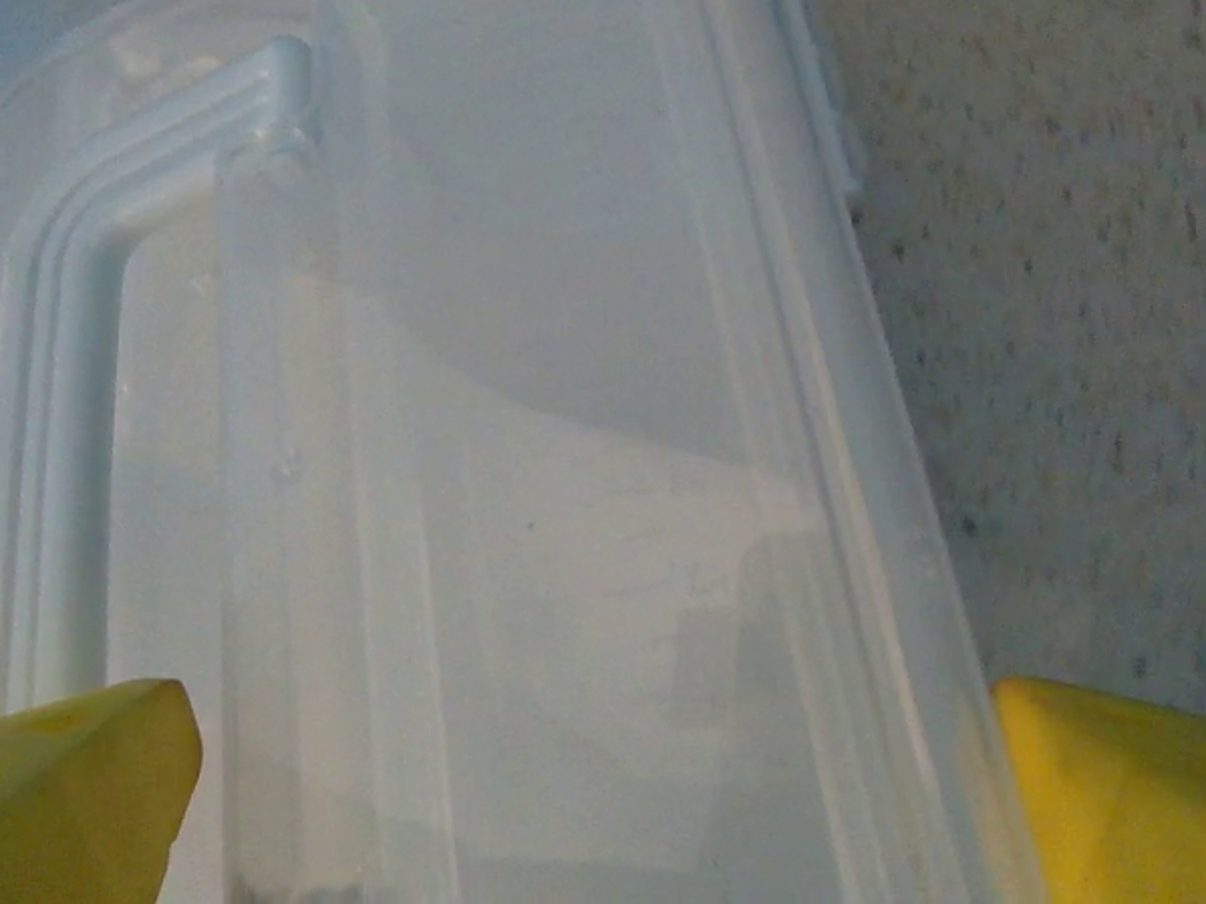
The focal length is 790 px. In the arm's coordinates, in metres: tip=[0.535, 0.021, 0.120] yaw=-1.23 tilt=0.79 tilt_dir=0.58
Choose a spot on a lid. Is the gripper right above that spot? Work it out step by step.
Lid: at (532, 544)
Where the gripper would land: (680, 696)
Gap right in the picture: about -0.037 m
Gap up in the picture: about 0.039 m
Picture right, in the arm's axes = (cos(yaw), sin(yaw)) = (cos(-1.23), sin(-1.23)) = (0.334, -0.942)
Picture up, in the arm's axes = (-sin(yaw), cos(yaw)) = (0.942, 0.334)
Move = gap right * picture right + gap up * picture up = -0.037 * (0.334, -0.942) + 0.039 * (0.942, 0.334) = (0.024, 0.048) m
New position = tip + move = (0.535, 0.021) + (0.024, 0.048) = (0.559, 0.069) m
Length of the move = sqrt(0.024^2 + 0.048^2) = 0.054 m
Lined up (within 0.02 m)? 0.054 >= 0.02, so no
